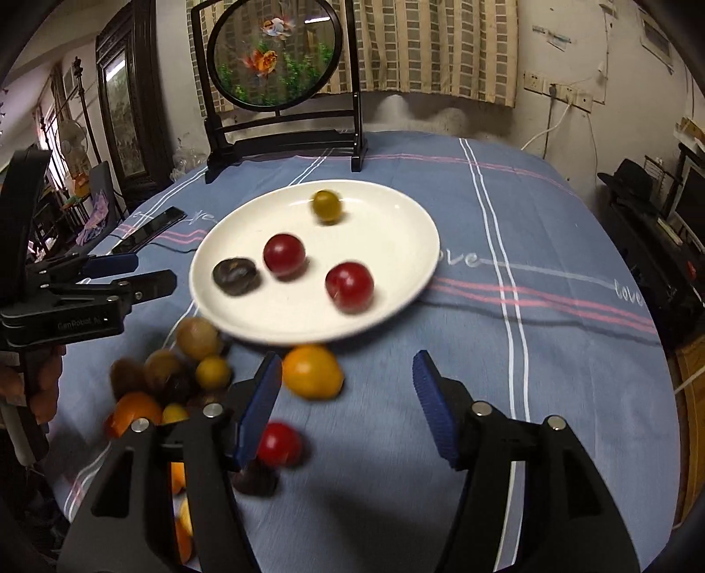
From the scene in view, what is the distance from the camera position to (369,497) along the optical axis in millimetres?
127

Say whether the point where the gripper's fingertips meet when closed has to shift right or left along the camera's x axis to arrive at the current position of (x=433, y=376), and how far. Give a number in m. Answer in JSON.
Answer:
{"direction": "right", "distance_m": 0.031}

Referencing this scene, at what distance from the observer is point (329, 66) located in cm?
38.6

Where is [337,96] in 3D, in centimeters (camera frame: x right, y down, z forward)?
(-4.7, -78.0, 90.7)

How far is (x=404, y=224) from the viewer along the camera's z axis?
292 millimetres

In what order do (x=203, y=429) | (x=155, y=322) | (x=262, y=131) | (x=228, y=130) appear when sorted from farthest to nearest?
(x=262, y=131)
(x=228, y=130)
(x=155, y=322)
(x=203, y=429)

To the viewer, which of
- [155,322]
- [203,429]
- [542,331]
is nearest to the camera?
[203,429]

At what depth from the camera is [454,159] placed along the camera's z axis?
447mm

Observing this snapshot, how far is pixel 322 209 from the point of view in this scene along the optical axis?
0.306 meters

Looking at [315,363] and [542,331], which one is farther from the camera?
[542,331]

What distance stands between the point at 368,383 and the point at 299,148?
1.671ft

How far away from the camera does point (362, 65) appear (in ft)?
2.468

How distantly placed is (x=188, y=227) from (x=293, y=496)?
1.309ft

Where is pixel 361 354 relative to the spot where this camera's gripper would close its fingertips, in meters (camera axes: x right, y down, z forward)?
(0.008, 0.014, 0.073)

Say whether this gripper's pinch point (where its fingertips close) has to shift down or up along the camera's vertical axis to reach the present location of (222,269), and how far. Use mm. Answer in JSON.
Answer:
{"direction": "up", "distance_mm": 54}

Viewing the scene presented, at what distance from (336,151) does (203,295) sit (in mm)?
472

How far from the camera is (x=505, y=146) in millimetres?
511

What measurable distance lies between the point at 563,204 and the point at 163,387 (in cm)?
57.0

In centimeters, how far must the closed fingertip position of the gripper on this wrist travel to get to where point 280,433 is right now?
6.4

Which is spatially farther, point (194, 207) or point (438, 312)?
point (194, 207)

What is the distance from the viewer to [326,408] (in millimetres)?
174

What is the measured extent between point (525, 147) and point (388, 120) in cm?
59.4

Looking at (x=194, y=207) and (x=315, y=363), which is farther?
(x=194, y=207)

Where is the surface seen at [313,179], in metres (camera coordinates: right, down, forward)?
(-0.063, -0.191, 0.452)

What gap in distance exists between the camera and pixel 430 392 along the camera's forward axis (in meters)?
0.092

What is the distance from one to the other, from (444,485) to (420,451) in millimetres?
29

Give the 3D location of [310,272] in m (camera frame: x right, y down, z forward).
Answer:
(-0.039, -0.015, 0.268)
